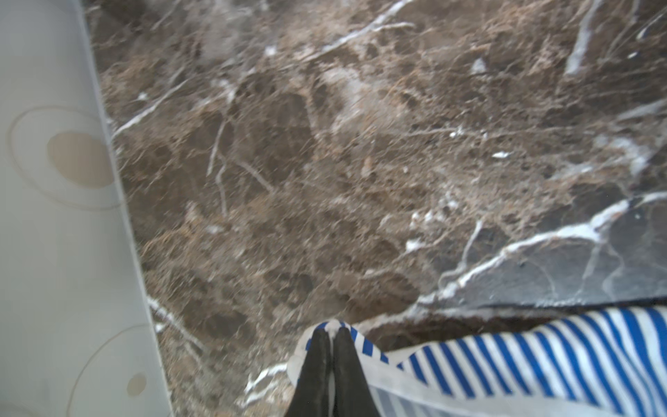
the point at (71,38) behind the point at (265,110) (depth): 6.4 cm.
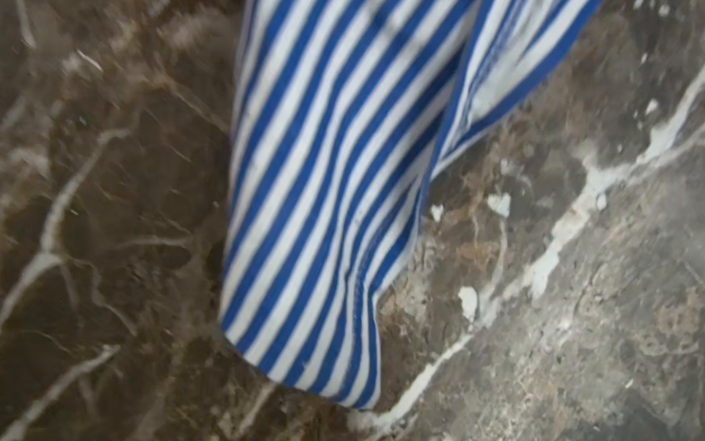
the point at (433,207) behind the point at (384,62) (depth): 2.9 cm.
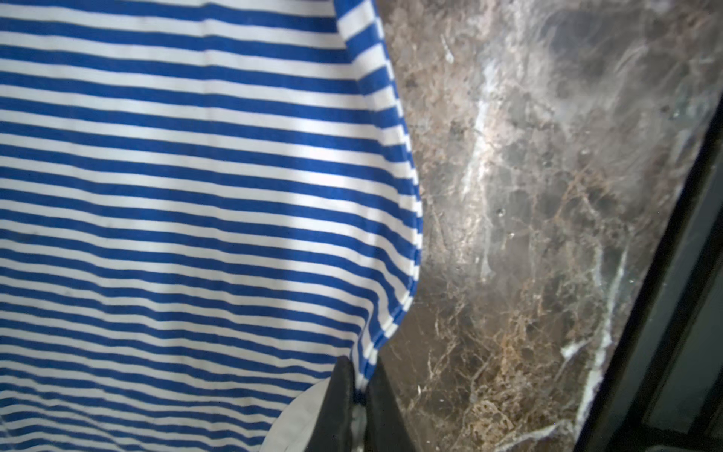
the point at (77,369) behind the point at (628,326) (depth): 2.5 cm.
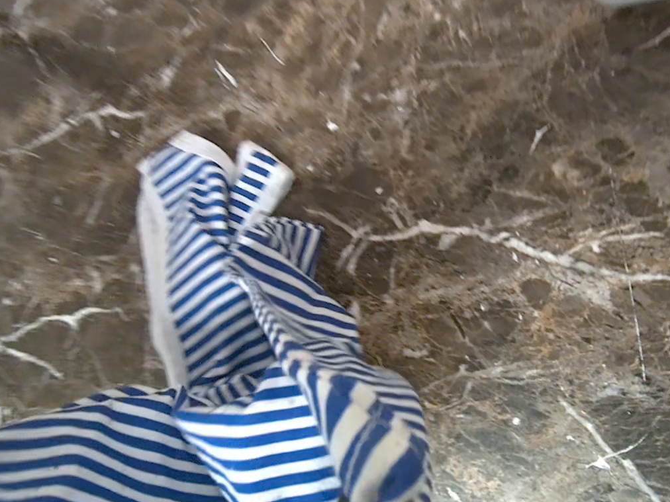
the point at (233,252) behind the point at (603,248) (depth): 6.4 cm.
